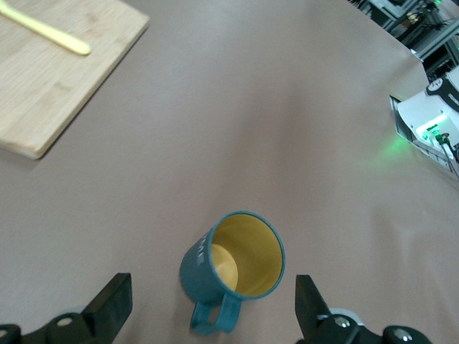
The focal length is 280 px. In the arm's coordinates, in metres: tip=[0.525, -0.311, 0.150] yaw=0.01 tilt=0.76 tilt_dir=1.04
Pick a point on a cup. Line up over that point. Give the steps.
Cup: pixel (234, 269)
Spot straight below the gripper: (155, 306)
Offset right in the picture ≈ 0.088 m
Offset up in the picture ≈ 0.044 m
Picture right, in the arm's axes = (cos(yaw), sin(yaw)) = (cos(0.01), sin(0.01)) = (1.000, 0.010)
Picture up, in the arm's axes = (-sin(yaw), cos(yaw)) = (-0.010, 1.000)
Move = offset right · picture right + offset up · picture up = 0.088 · (1.000, 0.010) + 0.044 · (-0.010, 1.000) = (0.088, 0.045) m
Target = tip + move = (0.525, -0.311) + (0.088, 0.045) = (0.613, -0.266) m
Length of the move = √(0.088² + 0.045²) = 0.099 m
Lined up already (within 0.02 m)? 0.099 ≥ 0.02, so no
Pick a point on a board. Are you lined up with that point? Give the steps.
Board: pixel (50, 93)
Spot straight below the gripper: (155, 306)
Offset right in the picture ≈ -0.159 m
Offset up in the picture ≈ 0.226 m
Picture right, in the arm's axes = (cos(yaw), sin(yaw)) = (cos(0.01), sin(0.01)) = (1.000, 0.010)
Picture up, in the arm's axes = (-sin(yaw), cos(yaw)) = (-0.010, 1.000)
Move = offset right · picture right + offset up · picture up = -0.159 · (1.000, 0.010) + 0.226 · (-0.010, 1.000) = (-0.161, 0.224) m
Target = tip + move = (0.525, -0.311) + (-0.161, 0.224) = (0.364, -0.087) m
Length of the move = √((-0.161)² + 0.224²) = 0.276 m
Lined up (within 0.02 m)? 0.276 ≥ 0.02, so no
